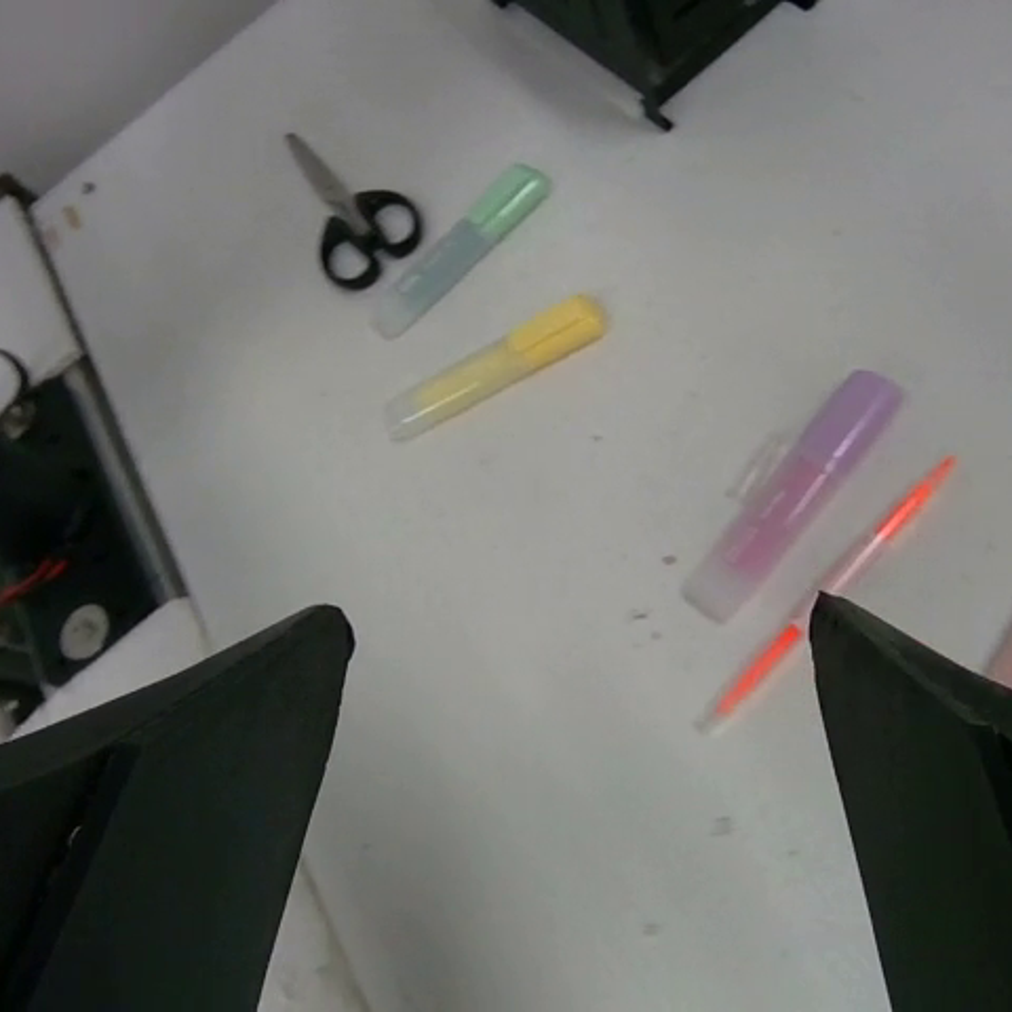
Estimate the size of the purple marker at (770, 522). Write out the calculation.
Real span ≈ 12.1 cm
Edge pixels: (700, 611), (885, 378)
Span in the image = √((885 - 700)² + (611 - 378)²) = 298 px
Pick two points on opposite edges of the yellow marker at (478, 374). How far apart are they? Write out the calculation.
Real span ≈ 11.9 cm
Edge pixels: (389, 422), (599, 310)
Span in the image = √((599 - 389)² + (422 - 310)²) = 238 px
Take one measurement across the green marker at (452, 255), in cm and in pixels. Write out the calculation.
Real span ≈ 12.1 cm
Edge pixels: (377, 329), (538, 171)
Span in the image = √((538 - 377)² + (329 - 171)²) = 226 px
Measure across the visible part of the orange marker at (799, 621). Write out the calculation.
Real span ≈ 14.7 cm
Edge pixels: (701, 729), (950, 456)
Span in the image = √((950 - 701)² + (729 - 456)²) = 369 px
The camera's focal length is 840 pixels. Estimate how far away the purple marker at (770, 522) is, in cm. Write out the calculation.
Depth = focal length × real span / span in the image = 840 × 12.1 / 298 = 34.1 cm
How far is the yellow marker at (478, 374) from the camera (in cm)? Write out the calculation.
Depth = focal length × real span / span in the image = 840 × 11.9 / 238 = 42.0 cm
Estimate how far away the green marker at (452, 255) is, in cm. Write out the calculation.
Depth = focal length × real span / span in the image = 840 × 12.1 / 226 = 45.0 cm
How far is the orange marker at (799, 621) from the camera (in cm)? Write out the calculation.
Depth = focal length × real span / span in the image = 840 × 14.7 / 369 = 33.5 cm
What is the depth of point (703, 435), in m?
0.371
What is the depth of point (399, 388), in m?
0.435
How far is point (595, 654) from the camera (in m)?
0.351
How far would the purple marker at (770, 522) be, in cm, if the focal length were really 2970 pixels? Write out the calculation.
Depth = focal length × real span / span in the image = 2970 × 12.1 / 298 = 120.6 cm
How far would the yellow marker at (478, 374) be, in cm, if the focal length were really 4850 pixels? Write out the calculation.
Depth = focal length × real span / span in the image = 4850 × 11.9 / 238 = 242.5 cm
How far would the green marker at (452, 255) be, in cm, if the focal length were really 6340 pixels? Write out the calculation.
Depth = focal length × real span / span in the image = 6340 × 12.1 / 226 = 339.4 cm
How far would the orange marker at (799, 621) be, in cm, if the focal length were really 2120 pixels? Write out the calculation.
Depth = focal length × real span / span in the image = 2120 × 14.7 / 369 = 84.5 cm
